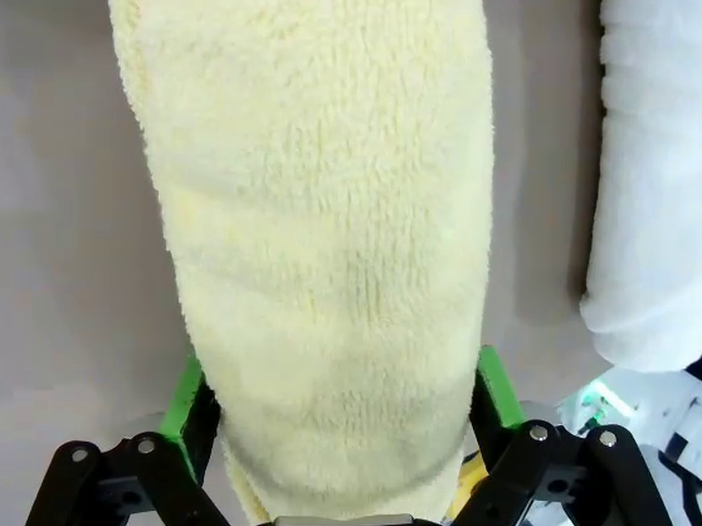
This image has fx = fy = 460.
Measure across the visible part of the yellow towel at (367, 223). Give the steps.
Physical span ≈ 6.4 cm
Edges: (164, 223), (490, 223)
Apparent span = 490 − 164 = 326 px
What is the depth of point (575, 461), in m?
0.086
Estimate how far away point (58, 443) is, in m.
0.136
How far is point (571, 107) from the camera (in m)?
0.188
